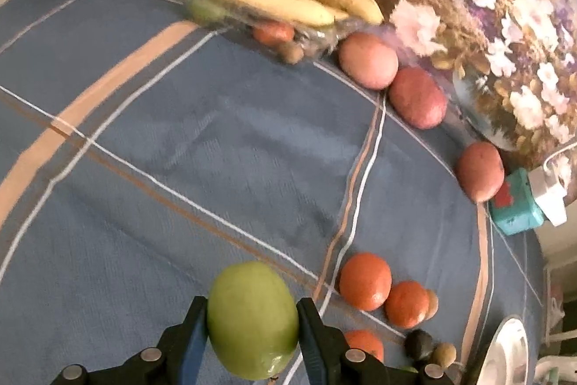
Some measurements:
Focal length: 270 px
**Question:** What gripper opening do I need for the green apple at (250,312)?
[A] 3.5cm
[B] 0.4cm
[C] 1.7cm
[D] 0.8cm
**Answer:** [A]

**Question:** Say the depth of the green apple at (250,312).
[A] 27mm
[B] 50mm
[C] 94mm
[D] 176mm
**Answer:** [C]

